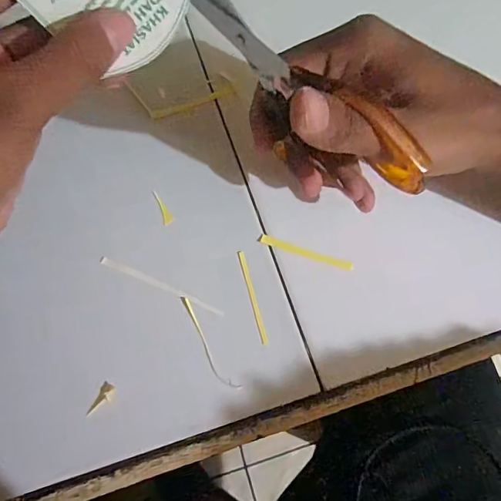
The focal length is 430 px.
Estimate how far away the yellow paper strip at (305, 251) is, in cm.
26.1
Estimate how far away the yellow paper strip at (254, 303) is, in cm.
25.1
